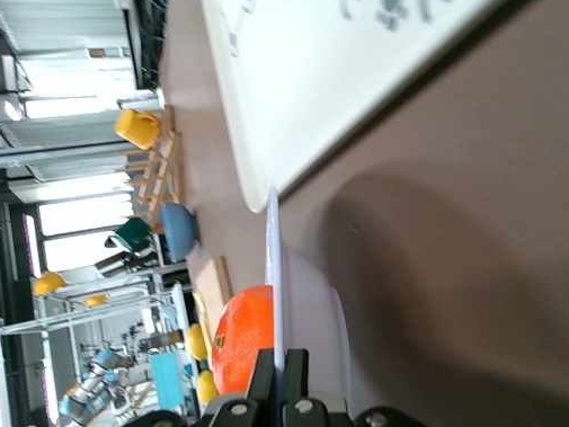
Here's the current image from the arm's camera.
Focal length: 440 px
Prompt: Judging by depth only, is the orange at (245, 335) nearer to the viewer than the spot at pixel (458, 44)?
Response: No

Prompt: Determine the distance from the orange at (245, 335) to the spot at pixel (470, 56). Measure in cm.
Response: Around 15.0 cm

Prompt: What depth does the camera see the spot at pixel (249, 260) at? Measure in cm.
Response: Around 52.2 cm

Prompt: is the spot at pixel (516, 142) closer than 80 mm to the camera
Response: No

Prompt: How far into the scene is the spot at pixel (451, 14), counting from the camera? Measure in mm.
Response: Around 149 mm

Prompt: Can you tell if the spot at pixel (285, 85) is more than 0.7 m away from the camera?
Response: No

